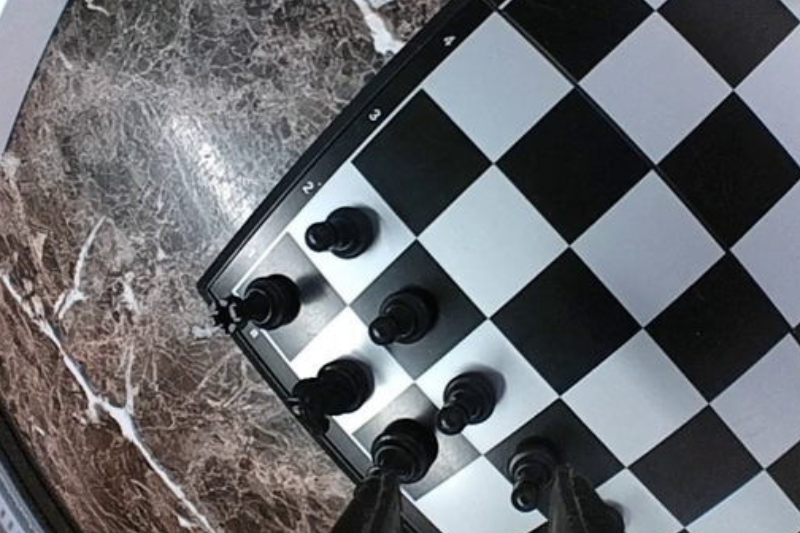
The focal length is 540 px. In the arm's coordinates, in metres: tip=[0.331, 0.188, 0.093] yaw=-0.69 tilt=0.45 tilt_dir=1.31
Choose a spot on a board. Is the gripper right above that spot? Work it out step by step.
Board: pixel (616, 224)
Spot straight below the gripper: (518, 391)
Gap right in the picture: about 0.028 m
Gap up in the picture: about 0.050 m
Picture right, in the arm's axes = (cos(yaw), sin(yaw)) = (cos(-0.69), sin(-0.69)) = (0.771, -0.637)
Picture up, in the arm's axes = (-sin(yaw), cos(yaw)) = (0.637, 0.771)
Move = gap right * picture right + gap up * picture up = 0.028 * (0.771, -0.637) + 0.050 * (0.637, 0.771) = (0.053, 0.021) m
New position = tip + move = (0.331, 0.188) + (0.053, 0.021) = (0.384, 0.209) m
Length of the move = sqrt(0.053^2 + 0.021^2) = 0.057 m
Lined up (within 0.02 m)? 0.057 >= 0.02, so no
